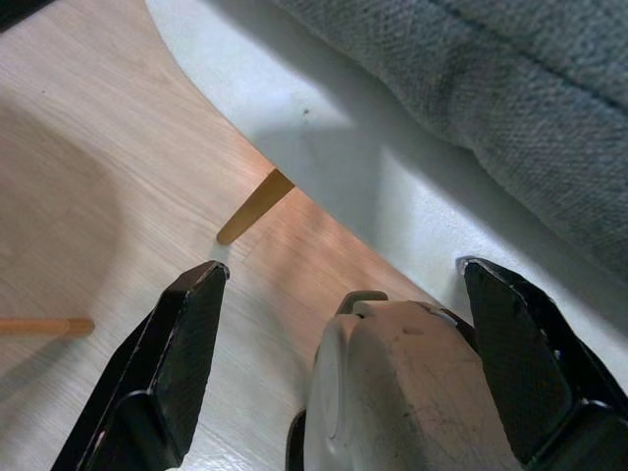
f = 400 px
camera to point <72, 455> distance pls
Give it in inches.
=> 2.4
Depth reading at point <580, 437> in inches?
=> 2.6
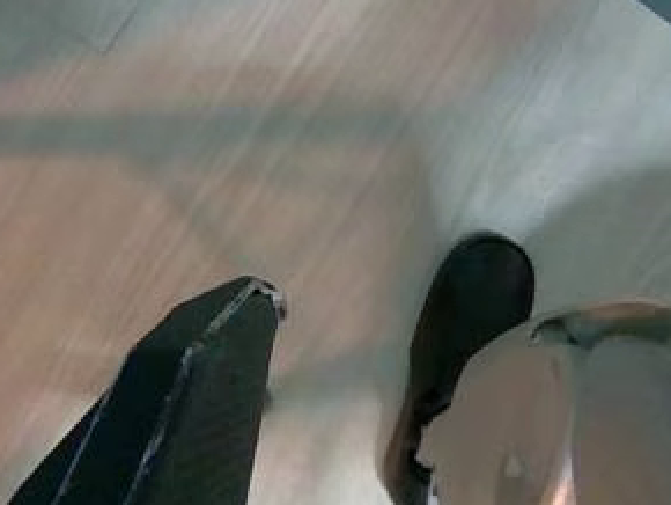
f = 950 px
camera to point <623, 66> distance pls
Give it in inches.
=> 24.3
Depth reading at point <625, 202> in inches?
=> 24.8
